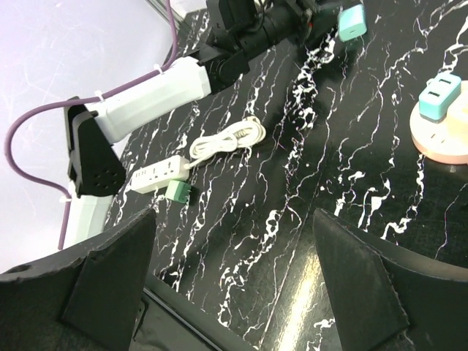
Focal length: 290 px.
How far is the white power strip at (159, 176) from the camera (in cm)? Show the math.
True span ≈ 5.8 cm
Edge pixels: (155, 163), (163, 187)
Span in the image = sqrt((163 - 155)^2 + (187 - 163)^2) = 25 px
Distance = focal length * true span / span in the image = 290 * 5.8 / 25 = 67.3 cm
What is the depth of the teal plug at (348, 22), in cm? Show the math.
True span ≈ 4.4 cm
Edge pixels: (338, 24), (365, 21)
Span in the image = sqrt((365 - 338)^2 + (24 - 21)^2) = 27 px
Distance = focal length * true span / span in the image = 290 * 4.4 / 27 = 47.3 cm
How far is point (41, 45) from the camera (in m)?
0.677
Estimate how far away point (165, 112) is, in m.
0.426
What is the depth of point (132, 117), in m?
0.398
